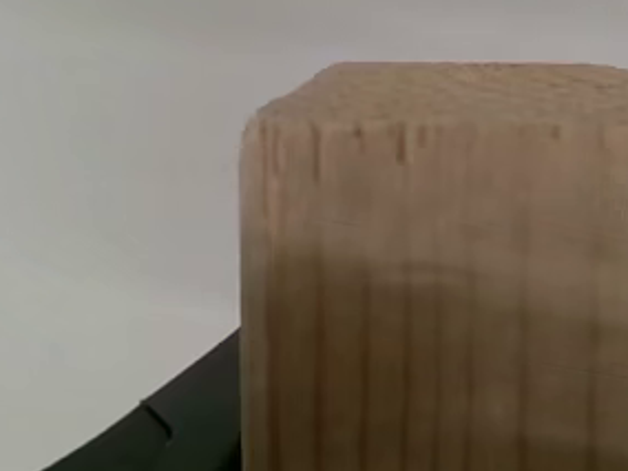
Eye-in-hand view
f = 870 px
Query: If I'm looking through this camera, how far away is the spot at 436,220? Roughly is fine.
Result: 6 cm.
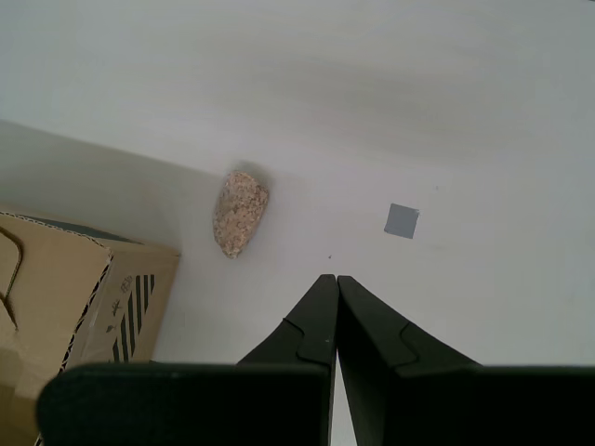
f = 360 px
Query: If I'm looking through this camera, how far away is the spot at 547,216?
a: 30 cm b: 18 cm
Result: a
